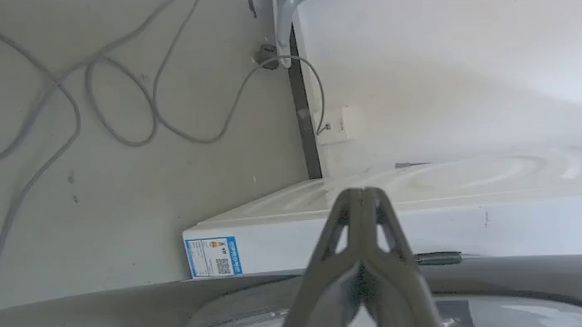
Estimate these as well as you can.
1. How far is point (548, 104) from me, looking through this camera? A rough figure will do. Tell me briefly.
About 89 cm from the camera.
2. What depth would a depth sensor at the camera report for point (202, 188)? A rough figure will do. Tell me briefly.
Maybe 82 cm.
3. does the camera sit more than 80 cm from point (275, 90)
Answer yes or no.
Yes.
